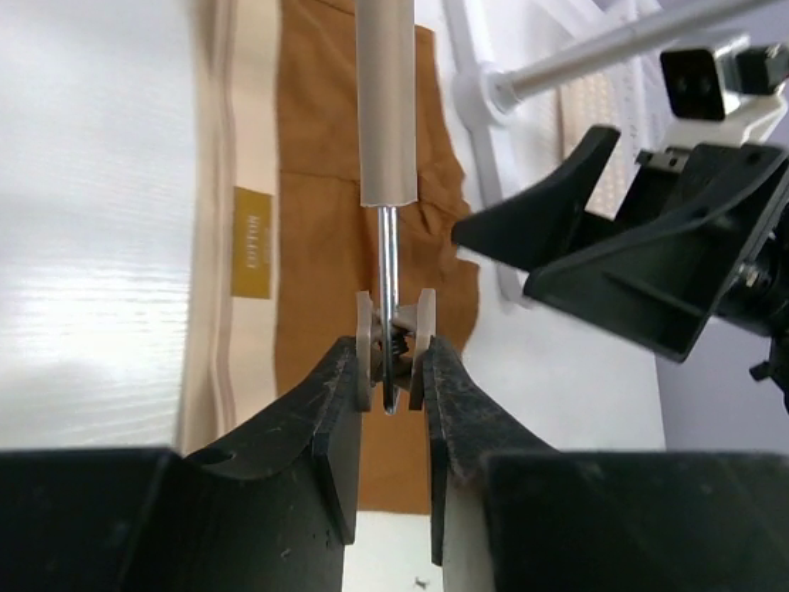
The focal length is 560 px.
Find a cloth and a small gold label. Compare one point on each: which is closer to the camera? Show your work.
Cloth: at (328, 236), depth ≈ 33.5 cm
Small gold label: at (251, 225), depth ≈ 29.4 cm
Compare the depths: 29.4 < 33.5
Answer: small gold label
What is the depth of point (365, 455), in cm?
9.4
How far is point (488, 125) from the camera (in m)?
0.468
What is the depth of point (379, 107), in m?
0.116
